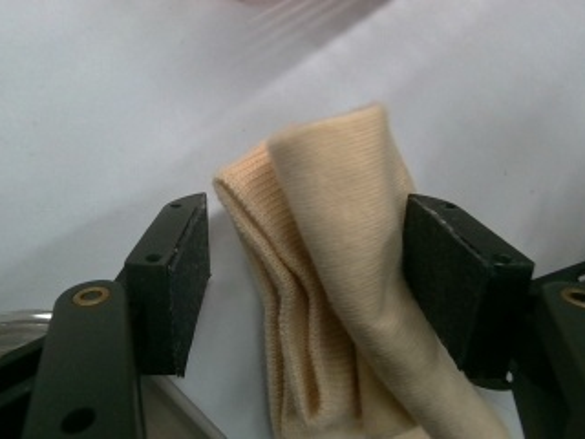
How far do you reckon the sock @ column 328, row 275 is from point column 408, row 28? Roughly 5.4in.
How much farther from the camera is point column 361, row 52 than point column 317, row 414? Roughly 2.7in.
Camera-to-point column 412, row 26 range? Roughly 6.9in.
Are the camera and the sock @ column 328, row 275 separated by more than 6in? Nope.
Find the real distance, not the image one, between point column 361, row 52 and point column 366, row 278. Roughly 4.3in.
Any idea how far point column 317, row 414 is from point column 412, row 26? Roughly 6.3in.
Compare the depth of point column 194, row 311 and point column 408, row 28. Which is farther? Point column 408, row 28.
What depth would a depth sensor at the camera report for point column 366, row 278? Roughly 3.4in.
